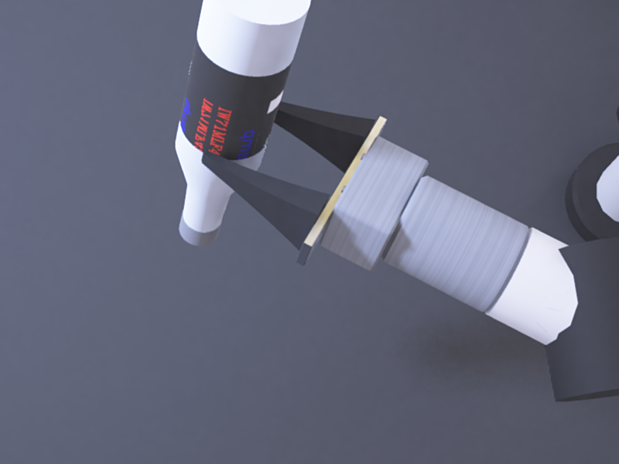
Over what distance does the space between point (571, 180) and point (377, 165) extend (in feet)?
1.317

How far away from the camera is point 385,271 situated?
951mm

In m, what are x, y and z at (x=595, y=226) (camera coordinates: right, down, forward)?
(0.278, -0.006, 0.926)

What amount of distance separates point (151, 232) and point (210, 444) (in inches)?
8.62

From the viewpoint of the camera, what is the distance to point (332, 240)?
1.997 ft

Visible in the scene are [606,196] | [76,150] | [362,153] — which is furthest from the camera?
[76,150]

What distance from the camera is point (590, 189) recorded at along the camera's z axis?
3.070 ft

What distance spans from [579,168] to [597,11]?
0.647ft

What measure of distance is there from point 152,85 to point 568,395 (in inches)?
23.14

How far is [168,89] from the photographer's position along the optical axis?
100.1cm

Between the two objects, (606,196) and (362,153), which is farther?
(606,196)

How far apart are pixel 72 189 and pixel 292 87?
0.824 ft

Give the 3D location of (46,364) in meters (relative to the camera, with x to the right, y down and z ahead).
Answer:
(-0.256, 0.129, 0.927)

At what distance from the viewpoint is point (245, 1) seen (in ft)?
1.755

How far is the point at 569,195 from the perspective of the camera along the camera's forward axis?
0.950 m

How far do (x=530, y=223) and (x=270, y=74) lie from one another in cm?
47.8

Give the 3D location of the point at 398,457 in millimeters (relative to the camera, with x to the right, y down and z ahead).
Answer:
(85, 214, 904)

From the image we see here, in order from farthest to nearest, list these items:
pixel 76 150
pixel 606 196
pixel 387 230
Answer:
pixel 76 150 → pixel 606 196 → pixel 387 230

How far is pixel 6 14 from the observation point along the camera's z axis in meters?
1.024

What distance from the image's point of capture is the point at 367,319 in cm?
93.8

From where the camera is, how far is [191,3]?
102.7cm

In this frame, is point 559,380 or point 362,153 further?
point 362,153
